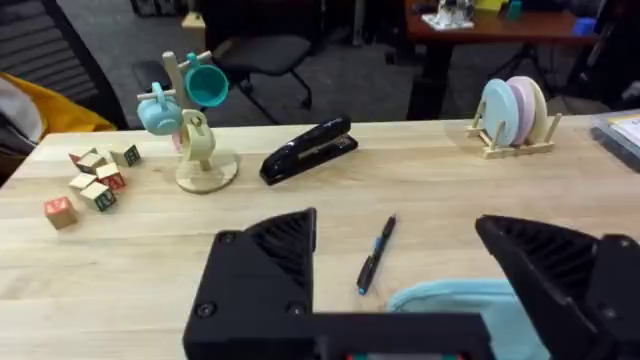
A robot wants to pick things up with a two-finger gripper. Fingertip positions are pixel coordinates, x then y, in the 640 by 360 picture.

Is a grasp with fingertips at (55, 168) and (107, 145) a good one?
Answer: No

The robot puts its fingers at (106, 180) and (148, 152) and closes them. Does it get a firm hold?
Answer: No

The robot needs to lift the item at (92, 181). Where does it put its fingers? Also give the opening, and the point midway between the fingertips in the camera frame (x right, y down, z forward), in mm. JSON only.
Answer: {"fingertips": [[69, 196], [125, 170]], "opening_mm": 89, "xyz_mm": [-358, -2, 596]}

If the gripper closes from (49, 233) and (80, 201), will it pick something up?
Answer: Yes

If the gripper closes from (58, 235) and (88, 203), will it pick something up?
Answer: No

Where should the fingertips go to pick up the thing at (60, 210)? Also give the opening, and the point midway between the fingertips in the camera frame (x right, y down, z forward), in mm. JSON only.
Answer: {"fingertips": [[44, 223], [84, 210]], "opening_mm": 53, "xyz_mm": [-377, 49, 544]}

